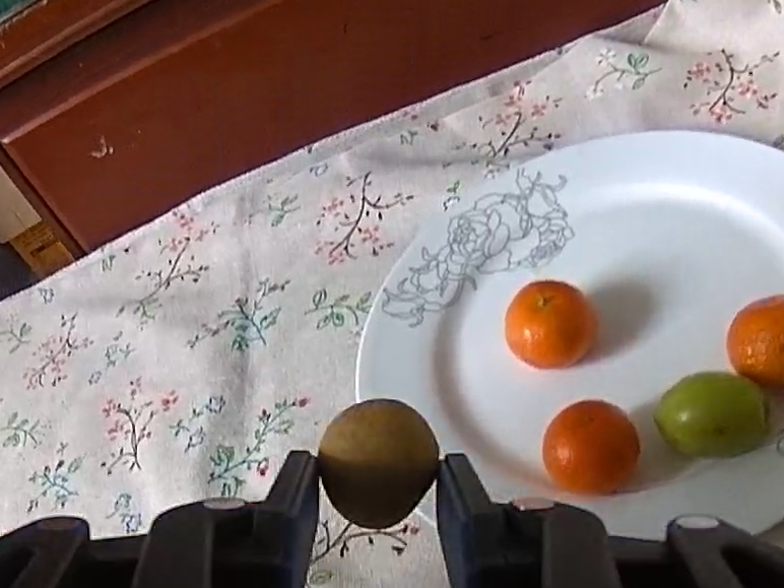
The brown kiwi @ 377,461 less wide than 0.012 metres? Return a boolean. false
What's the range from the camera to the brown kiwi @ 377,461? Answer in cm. It's about 14 centimetres away.
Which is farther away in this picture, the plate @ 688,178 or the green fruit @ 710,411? the plate
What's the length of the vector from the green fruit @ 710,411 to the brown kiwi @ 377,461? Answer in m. Looks like 0.12 metres.
